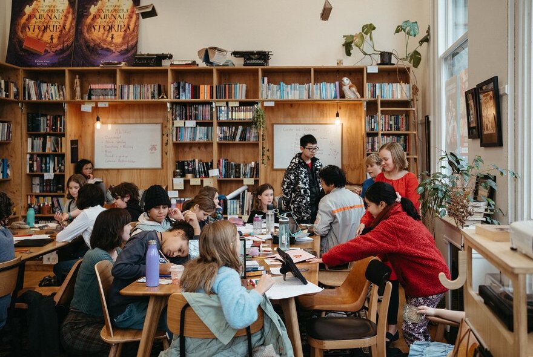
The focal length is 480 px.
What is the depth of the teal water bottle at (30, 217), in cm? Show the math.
Endpoints: (31, 205), (30, 227)
True size ≈ 25.0 cm
Size in pixels = √((31 − 30)² + (227 − 205)²) = 22 px
Depth = focal length × true size / size in pixels = 480 × 25.0 / 22 = 545.5 cm
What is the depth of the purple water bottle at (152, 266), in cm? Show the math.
Endpoints: (152, 240), (152, 287)
True size ≈ 27.3 cm
Size in pixels = 287 − 240 = 47 px
Depth = focal length × true size / size in pixels = 480 × 27.3 / 47 = 278.8 cm
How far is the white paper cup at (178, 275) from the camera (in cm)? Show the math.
Endpoints: (177, 264), (177, 283)
True size ≈ 11.2 cm
Size in pixels = 283 − 264 = 19 px
Depth = focal length × true size / size in pixels = 480 × 11.2 / 19 = 282.9 cm
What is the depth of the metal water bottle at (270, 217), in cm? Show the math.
Endpoints: (270, 204), (269, 234)
True size ≈ 29.5 cm
Size in pixels = √((270 − 269)² + (234 − 204)²) = 30 px
Depth = focal length × true size / size in pixels = 480 × 29.5 / 30 = 472.0 cm
